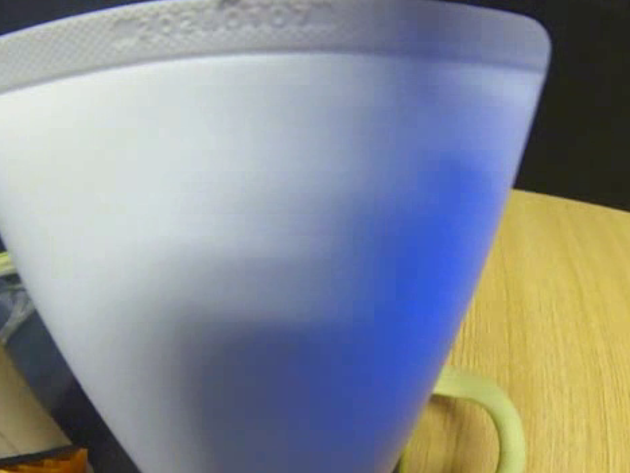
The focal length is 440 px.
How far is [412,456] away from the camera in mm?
238

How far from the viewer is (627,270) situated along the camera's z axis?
15.00 inches

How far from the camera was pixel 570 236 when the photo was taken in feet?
1.404

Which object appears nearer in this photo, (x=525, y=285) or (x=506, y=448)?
(x=506, y=448)

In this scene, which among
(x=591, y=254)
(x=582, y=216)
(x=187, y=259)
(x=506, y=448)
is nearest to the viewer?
(x=187, y=259)

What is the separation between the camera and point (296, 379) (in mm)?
51

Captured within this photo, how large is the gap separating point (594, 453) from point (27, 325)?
44.6 centimetres

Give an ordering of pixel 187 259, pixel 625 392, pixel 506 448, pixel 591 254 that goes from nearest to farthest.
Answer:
pixel 187 259 < pixel 506 448 < pixel 625 392 < pixel 591 254

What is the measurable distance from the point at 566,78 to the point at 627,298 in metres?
0.251

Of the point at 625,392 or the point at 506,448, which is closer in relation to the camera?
the point at 506,448

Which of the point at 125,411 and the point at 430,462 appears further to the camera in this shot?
the point at 430,462

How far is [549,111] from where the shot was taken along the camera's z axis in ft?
1.286

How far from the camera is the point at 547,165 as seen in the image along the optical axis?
0.450 metres

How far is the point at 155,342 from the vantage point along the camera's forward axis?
0.047 m

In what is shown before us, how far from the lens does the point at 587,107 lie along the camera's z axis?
0.369m

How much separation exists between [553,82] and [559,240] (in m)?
0.192

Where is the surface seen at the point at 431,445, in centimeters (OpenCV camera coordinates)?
(8.0, 14.8, 24.3)

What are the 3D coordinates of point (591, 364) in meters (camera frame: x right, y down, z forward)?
(0.230, 0.102, 0.286)

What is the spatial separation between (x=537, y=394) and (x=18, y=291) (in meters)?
0.447

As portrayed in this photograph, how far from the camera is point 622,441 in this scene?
0.223m

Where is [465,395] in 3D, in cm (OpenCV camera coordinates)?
(8.8, 9.7, 22.0)

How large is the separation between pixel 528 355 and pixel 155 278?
13.05 inches

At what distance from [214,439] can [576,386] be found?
321 mm
